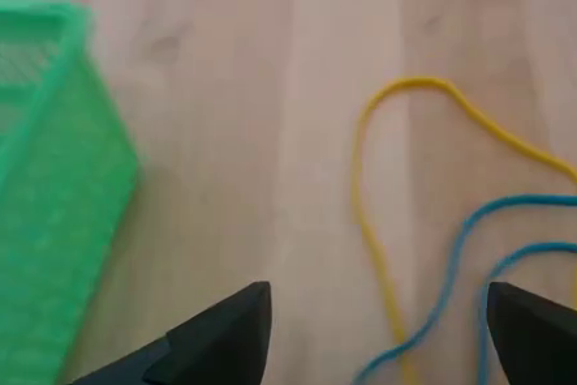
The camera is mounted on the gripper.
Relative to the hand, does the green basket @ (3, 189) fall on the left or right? left
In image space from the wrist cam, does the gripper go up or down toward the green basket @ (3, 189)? up
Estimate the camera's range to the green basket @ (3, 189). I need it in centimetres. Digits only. 9.0
